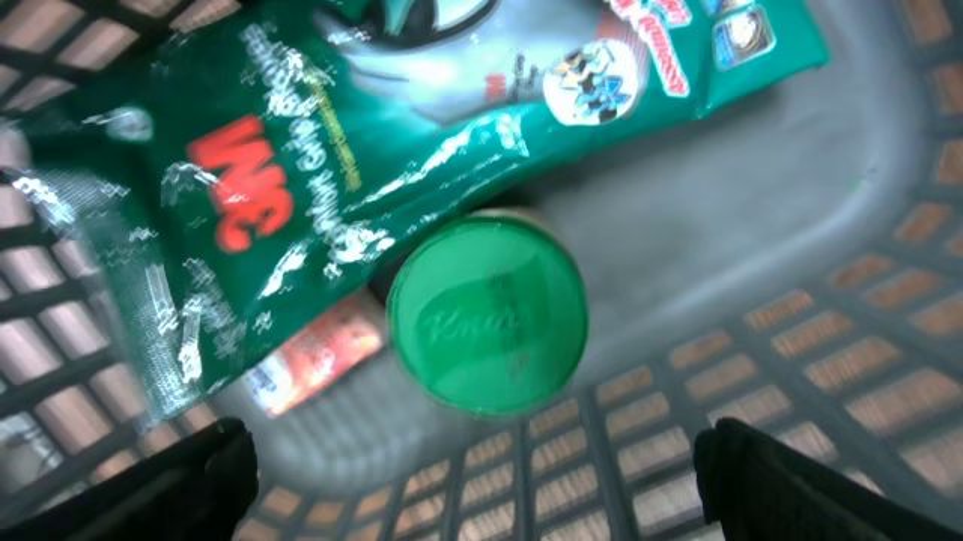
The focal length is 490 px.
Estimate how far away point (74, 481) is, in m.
0.194
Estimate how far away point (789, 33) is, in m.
0.169
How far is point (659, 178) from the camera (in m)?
0.224
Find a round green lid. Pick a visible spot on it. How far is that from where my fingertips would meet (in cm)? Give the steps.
Where the fingertips would meet: pixel (477, 443), depth ≈ 9.5 cm
Round green lid: pixel (486, 299), depth ≈ 15.8 cm
Ahead = object depth - fingertip depth = 15.8 - 9.5 = 6.3 cm
Right of the fingertips ≈ 0.2 cm
Down from the fingertips ≈ -2.5 cm
Total distance = √(ahead² + right² + down²) = √(6.3² + 0.2² + (-2.5)²) = 6.8 cm
